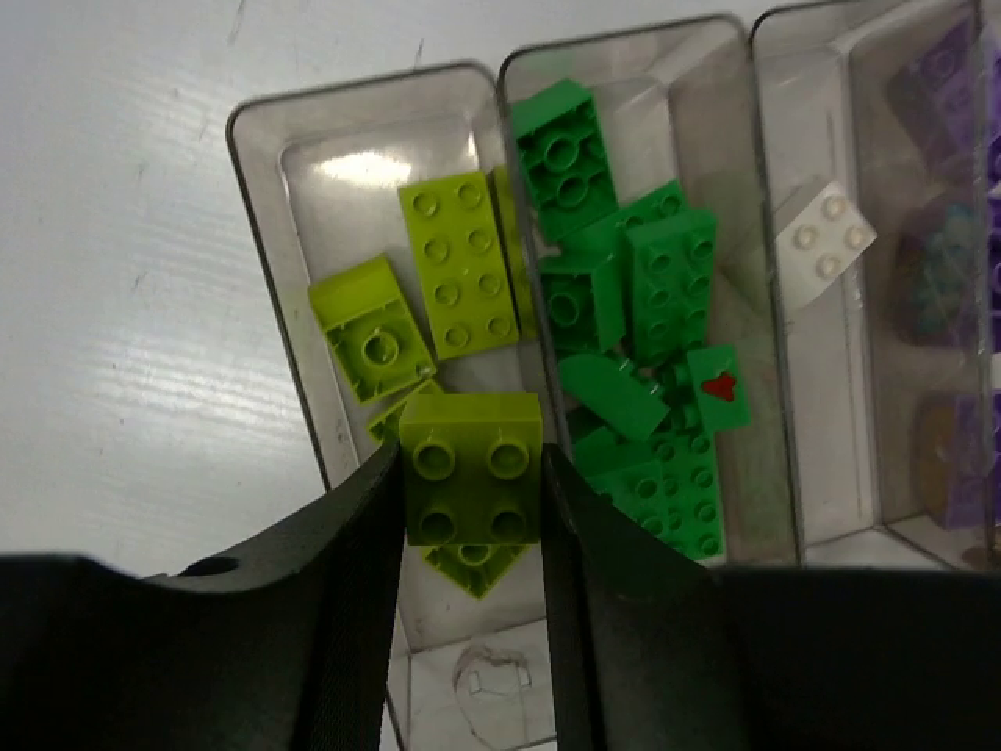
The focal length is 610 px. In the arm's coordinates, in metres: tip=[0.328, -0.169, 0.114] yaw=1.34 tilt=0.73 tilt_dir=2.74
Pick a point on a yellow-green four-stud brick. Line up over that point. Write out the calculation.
Yellow-green four-stud brick: at (473, 468)
Spot straight below the gripper: (473, 452)
Offset right in the picture ≈ -0.002 m
Offset up in the picture ≈ 0.000 m
Picture right, in the arm's axes = (cos(yaw), sin(yaw)) = (cos(1.34), sin(1.34)) = (0.229, 0.973)
Picture up, in the arm's axes = (-sin(yaw), cos(yaw)) = (-0.973, 0.229)
Move = offset right × picture right + offset up × picture up = -0.002 × (0.229, 0.973) + 0.000 × (-0.973, 0.229) = (0.000, -0.002) m
Goal = tip + move = (0.328, -0.169) + (0.000, -0.002) = (0.328, -0.171) m
Distance to move = √(0.000² + (-0.002)²) = 0.002 m
Lined up before the move (within 0.02 m)? 0.002 < 0.02, so yes
